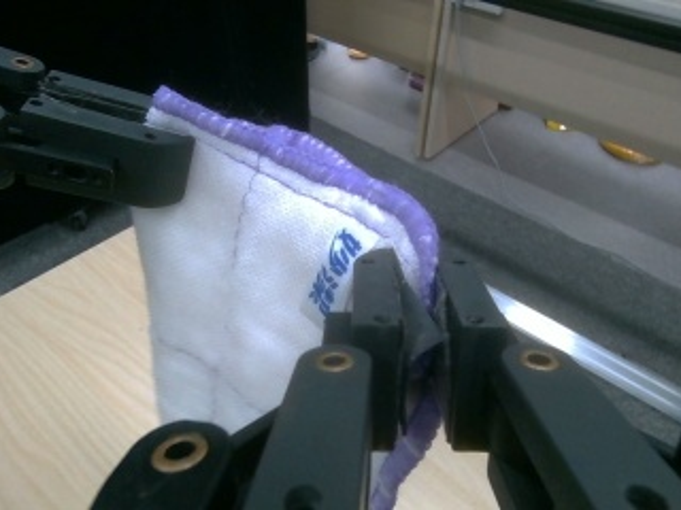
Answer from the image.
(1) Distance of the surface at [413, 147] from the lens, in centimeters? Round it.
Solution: 183 centimeters.
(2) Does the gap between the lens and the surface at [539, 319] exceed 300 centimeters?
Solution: No.
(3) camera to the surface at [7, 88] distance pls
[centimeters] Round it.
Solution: 13 centimeters.
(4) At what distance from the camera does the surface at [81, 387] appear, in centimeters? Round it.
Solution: 45 centimeters.
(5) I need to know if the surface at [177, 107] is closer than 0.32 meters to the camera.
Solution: Yes.
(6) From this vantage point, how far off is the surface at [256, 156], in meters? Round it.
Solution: 0.14 meters.
